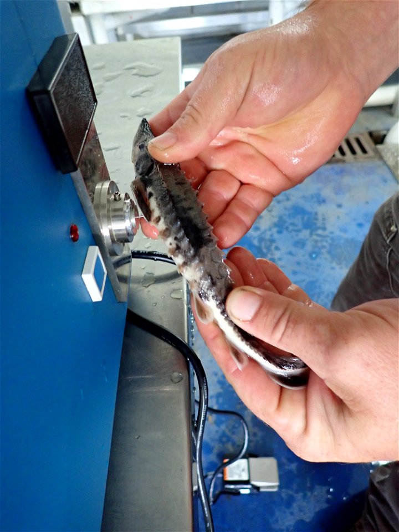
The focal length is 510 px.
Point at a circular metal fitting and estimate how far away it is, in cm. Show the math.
Location: (114, 216)
Edge pixels: (106, 180), (122, 253)
Size in pixels = sqrt((122 - 106)^2 + (253 - 180)^2) = 75 px
Actual size ≈ 4.8 cm
Distance = focal length * actual size / size in pixels = 510 * 4.8 / 75 = 32.6 cm
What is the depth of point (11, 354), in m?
0.220
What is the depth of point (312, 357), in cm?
31.9
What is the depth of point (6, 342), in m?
0.218
